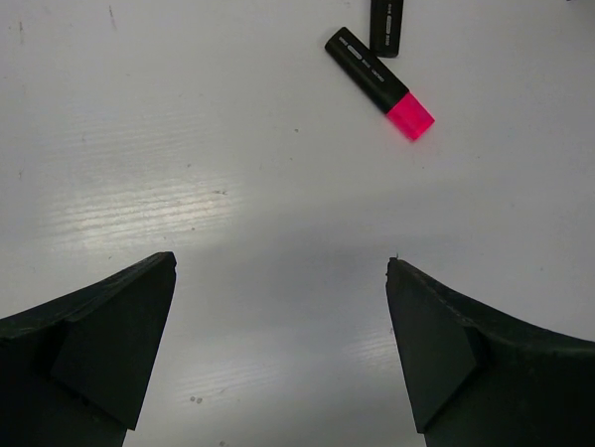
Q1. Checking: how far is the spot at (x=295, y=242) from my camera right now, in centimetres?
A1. 30.5

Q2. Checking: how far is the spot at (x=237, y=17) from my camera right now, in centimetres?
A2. 29.8

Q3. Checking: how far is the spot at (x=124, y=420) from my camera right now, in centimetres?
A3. 10.8

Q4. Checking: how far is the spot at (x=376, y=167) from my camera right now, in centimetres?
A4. 31.5

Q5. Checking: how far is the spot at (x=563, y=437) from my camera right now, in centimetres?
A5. 5.6

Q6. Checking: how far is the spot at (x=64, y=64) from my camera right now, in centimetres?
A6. 27.9

